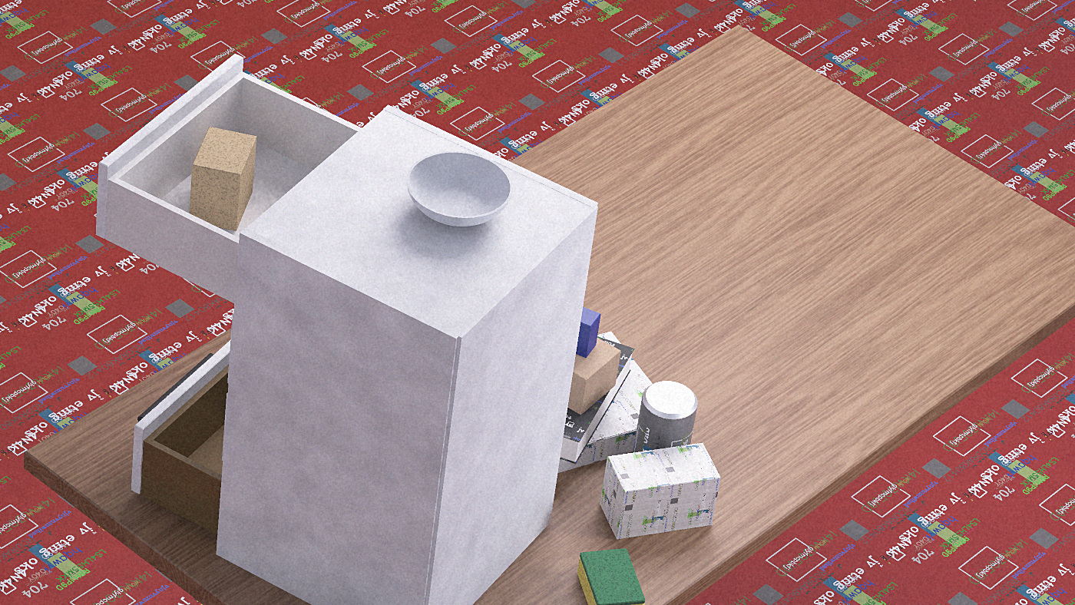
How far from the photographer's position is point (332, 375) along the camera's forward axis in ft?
13.257

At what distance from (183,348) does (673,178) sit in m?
1.261

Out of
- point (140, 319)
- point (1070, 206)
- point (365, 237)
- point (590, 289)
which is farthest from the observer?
point (1070, 206)

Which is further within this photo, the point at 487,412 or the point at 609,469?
the point at 609,469

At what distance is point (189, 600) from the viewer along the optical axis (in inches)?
216.75

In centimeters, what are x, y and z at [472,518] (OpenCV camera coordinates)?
(-7.2, 24.0, 417.0)

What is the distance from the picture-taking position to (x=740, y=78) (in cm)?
512.0

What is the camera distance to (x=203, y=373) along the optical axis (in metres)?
4.370

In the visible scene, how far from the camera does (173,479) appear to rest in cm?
430.7

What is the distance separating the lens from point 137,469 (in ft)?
14.207

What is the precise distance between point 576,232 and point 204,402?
1.850 ft

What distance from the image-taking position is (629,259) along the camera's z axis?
479.7 centimetres

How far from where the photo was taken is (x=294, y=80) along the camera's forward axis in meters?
6.494

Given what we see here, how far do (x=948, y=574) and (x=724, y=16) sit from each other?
1436 millimetres

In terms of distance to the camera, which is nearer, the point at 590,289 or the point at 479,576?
the point at 479,576

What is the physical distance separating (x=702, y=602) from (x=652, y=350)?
103.5 centimetres

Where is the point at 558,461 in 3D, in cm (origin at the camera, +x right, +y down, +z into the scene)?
(2.4, 18.4, 434.2)
